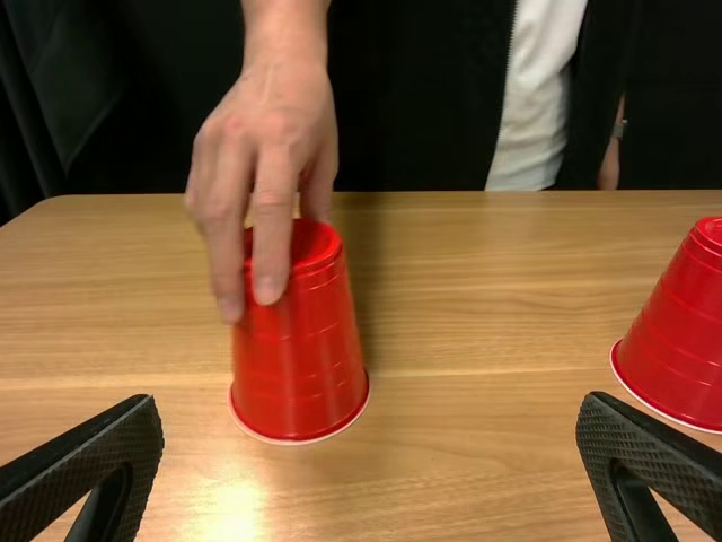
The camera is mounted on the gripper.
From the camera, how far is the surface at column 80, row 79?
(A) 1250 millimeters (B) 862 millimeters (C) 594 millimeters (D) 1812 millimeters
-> C
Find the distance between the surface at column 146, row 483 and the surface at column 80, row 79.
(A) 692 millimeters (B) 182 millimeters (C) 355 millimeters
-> A
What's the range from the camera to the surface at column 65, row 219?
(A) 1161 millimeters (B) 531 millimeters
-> B
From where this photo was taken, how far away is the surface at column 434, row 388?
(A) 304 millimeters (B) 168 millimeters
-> A
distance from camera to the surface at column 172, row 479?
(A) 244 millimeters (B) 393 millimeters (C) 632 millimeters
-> A
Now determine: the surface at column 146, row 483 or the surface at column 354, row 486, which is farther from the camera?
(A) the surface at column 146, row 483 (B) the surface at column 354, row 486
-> B
